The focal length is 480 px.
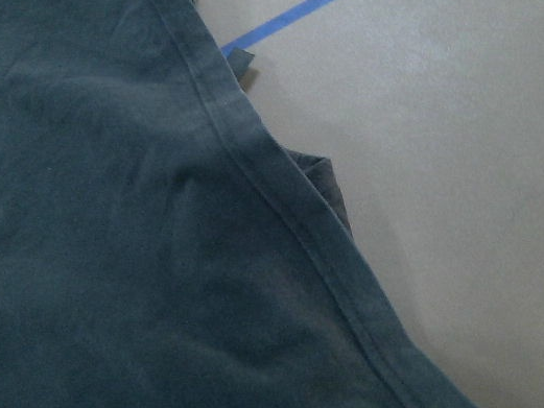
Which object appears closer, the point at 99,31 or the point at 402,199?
the point at 402,199

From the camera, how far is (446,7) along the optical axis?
0.857ft

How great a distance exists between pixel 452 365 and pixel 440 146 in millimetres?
104

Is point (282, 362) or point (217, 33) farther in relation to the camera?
point (217, 33)

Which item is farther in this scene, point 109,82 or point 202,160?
point 109,82

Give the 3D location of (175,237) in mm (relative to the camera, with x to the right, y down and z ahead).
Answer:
(-51, 18, 258)

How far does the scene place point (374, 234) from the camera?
0.780ft

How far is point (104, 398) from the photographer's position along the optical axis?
247 mm

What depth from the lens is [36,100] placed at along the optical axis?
32.5cm

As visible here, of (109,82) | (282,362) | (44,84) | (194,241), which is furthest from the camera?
(44,84)

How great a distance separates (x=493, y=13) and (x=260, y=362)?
213 millimetres

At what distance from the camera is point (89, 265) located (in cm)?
27.2

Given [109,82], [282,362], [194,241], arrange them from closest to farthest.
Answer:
[282,362], [194,241], [109,82]

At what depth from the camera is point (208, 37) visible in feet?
0.982

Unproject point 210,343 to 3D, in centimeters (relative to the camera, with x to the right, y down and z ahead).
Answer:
(-3.0, 6.8, 23.4)

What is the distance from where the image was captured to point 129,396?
24.2 cm

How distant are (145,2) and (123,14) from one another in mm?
20

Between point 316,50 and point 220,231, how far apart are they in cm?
11.9

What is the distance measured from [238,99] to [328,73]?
0.053m

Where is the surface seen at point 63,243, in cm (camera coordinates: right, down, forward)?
(-12.2, 2.3, 28.3)

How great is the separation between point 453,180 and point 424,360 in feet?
0.281

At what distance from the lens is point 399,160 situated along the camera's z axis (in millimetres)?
245

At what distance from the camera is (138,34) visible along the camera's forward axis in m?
0.320
